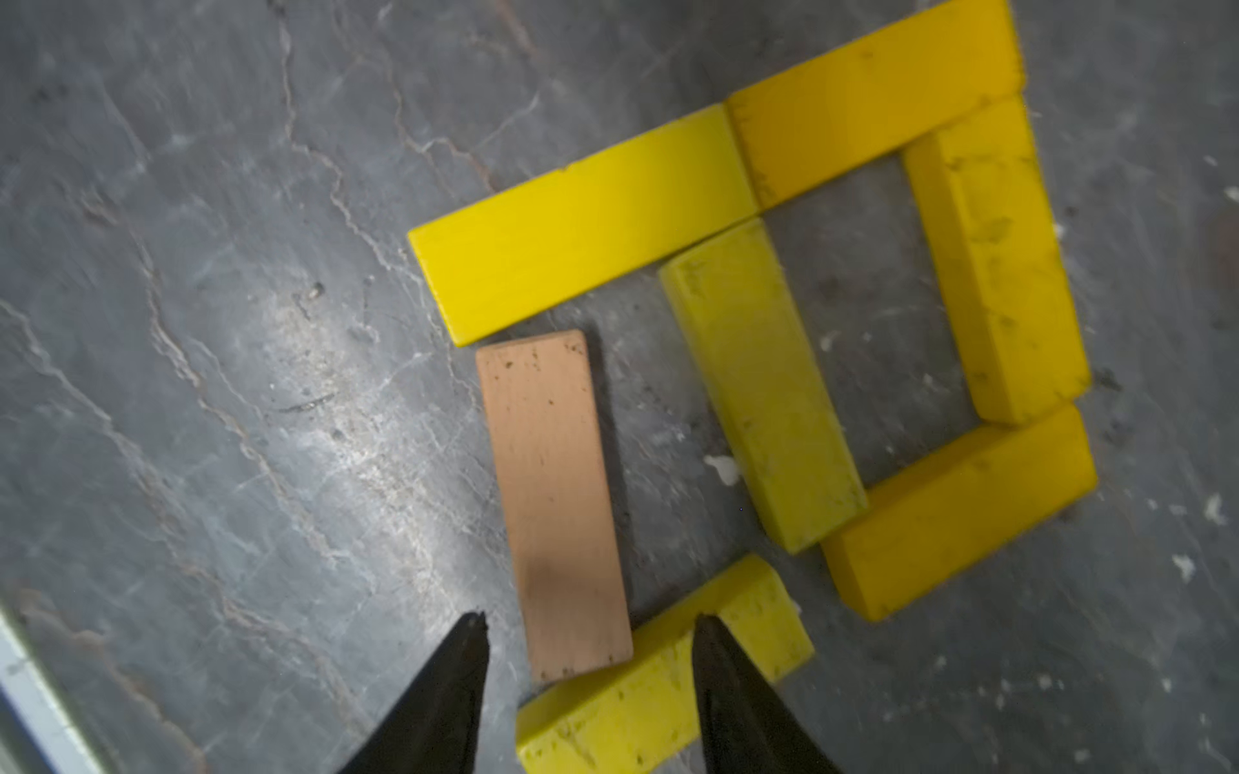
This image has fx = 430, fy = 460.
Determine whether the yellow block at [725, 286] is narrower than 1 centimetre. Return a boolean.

false

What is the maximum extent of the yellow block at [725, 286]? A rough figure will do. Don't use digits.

nine centimetres

